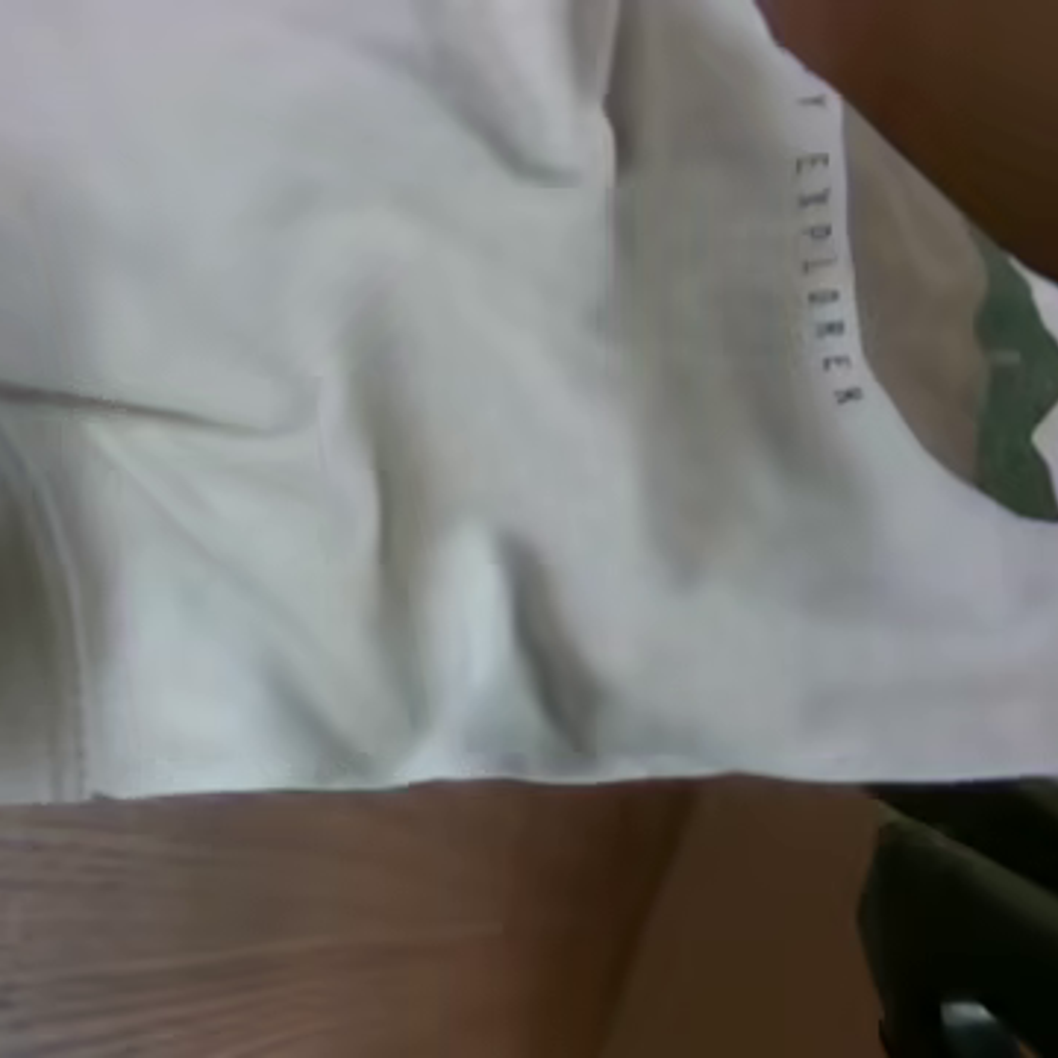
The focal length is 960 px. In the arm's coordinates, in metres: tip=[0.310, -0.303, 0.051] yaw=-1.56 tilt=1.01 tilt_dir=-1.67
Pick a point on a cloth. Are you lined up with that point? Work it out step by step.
Cloth: pixel (451, 409)
Going straight down, the gripper lands at: (160, 741)
Gap right in the picture ≈ 0.052 m
Gap up in the picture ≈ 0.024 m
Picture right, in the arm's axes = (cos(yaw), sin(yaw)) = (cos(-1.56), sin(-1.56)) = (0.011, -1.000)
Picture up, in the arm's axes = (-sin(yaw), cos(yaw)) = (1.000, 0.011)
Move = gap right * picture right + gap up * picture up = 0.052 * (0.011, -1.000) + 0.024 * (1.000, 0.011) = (0.025, -0.052) m
Target = tip + move = (0.310, -0.303) + (0.025, -0.052) = (0.335, -0.355) m
Distance to move = sqrt(0.025^2 + (-0.052)^2) = 0.058 m
Lined up (within 0.02 m)? 0.058 >= 0.02, so no
